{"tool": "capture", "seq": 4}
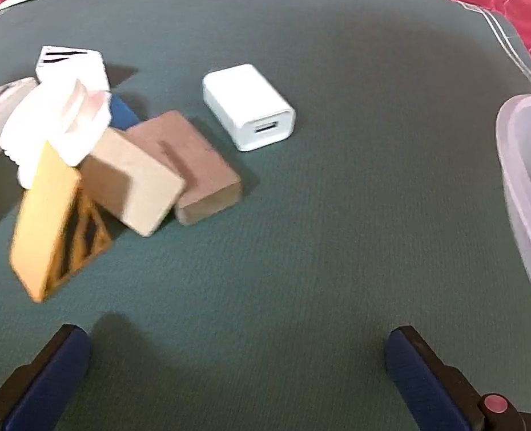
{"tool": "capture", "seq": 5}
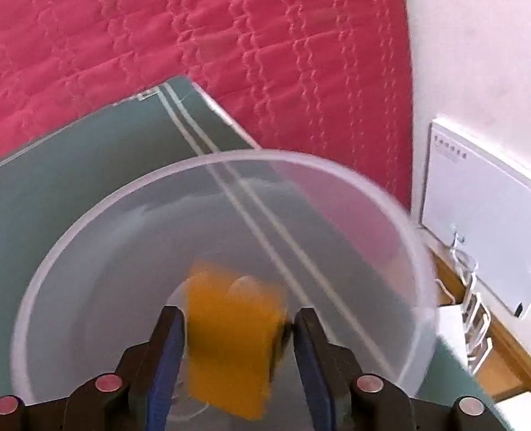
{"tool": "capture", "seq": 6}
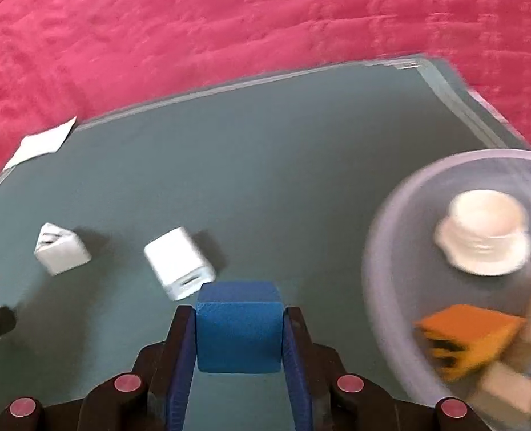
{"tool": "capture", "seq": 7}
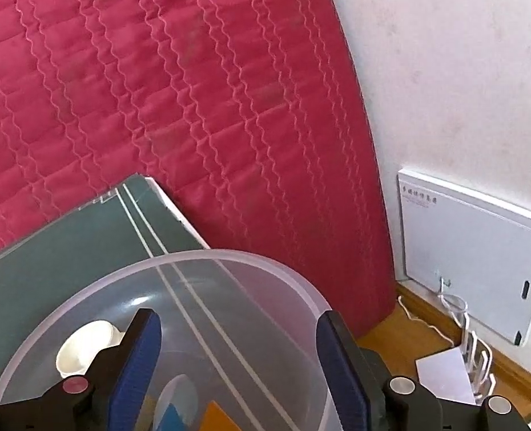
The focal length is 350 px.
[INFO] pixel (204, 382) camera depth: 18.9 cm
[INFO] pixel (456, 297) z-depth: 77.3 cm
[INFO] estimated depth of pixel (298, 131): 69.1 cm
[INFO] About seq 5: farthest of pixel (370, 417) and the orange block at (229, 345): The orange block at (229, 345)
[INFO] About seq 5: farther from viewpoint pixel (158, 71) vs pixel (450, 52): Pixel (450, 52)
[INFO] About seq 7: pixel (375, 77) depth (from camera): 70.3 cm
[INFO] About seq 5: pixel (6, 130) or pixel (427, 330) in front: Pixel (427, 330)
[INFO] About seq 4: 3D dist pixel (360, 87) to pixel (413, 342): 17.1 cm
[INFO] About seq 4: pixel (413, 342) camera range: 9.5 cm
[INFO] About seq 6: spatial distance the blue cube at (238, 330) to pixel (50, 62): 66.6 cm
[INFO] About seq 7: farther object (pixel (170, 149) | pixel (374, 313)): Pixel (374, 313)
